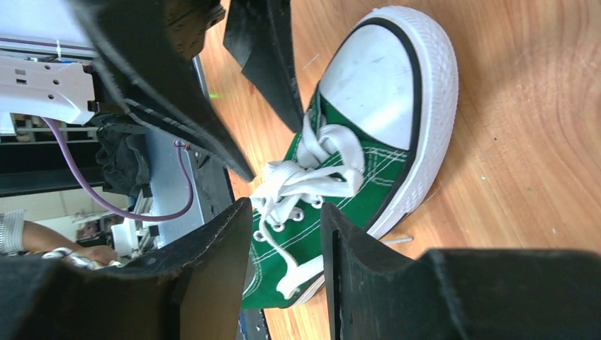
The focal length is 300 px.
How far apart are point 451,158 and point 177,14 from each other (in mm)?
154

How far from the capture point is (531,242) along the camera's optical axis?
0.137m

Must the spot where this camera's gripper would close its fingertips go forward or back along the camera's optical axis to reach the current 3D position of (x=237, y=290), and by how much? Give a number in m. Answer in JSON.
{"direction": "back", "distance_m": 0.038}

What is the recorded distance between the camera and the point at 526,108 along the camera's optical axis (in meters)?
0.134

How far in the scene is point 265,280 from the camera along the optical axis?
23.1 centimetres

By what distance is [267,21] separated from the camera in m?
0.147

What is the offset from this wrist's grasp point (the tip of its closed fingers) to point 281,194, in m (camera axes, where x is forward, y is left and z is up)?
(0.028, 0.003, 0.003)

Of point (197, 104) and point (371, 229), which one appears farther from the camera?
point (371, 229)

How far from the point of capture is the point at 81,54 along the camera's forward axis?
63.6 centimetres

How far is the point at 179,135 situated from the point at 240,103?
0.635ft

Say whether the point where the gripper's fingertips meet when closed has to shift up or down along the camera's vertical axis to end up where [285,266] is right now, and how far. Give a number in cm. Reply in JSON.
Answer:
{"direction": "down", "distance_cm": 5.1}

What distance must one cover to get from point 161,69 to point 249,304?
0.682ft

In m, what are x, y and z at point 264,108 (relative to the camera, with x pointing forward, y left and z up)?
(0.318, 0.034, 0.063)

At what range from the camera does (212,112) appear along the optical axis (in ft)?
0.476

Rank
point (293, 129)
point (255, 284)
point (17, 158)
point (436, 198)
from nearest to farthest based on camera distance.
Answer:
point (436, 198) → point (293, 129) → point (255, 284) → point (17, 158)

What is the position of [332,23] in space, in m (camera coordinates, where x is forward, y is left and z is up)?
(0.228, -0.026, 0.109)

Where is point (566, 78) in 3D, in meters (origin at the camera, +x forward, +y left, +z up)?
(0.122, -0.109, 0.036)

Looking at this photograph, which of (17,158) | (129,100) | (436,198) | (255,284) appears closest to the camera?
(129,100)

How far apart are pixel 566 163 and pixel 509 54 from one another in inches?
2.11

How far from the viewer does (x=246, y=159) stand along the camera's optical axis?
0.172 meters

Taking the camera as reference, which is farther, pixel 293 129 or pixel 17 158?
pixel 17 158

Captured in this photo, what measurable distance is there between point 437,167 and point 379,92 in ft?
0.164

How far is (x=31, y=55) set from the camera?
60.5 centimetres

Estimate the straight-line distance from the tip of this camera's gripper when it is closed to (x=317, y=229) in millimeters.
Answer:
51

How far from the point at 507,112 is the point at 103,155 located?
3.298ft

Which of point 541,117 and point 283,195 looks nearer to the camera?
point 541,117

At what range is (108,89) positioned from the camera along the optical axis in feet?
1.239
